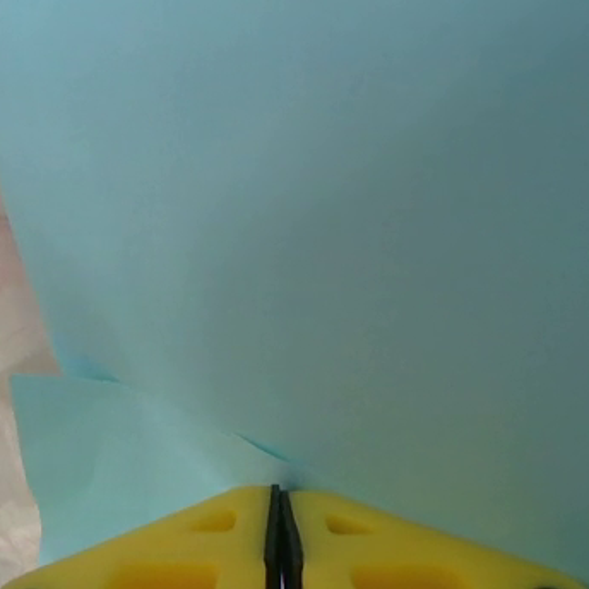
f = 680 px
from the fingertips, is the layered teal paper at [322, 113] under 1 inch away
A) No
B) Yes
A) No
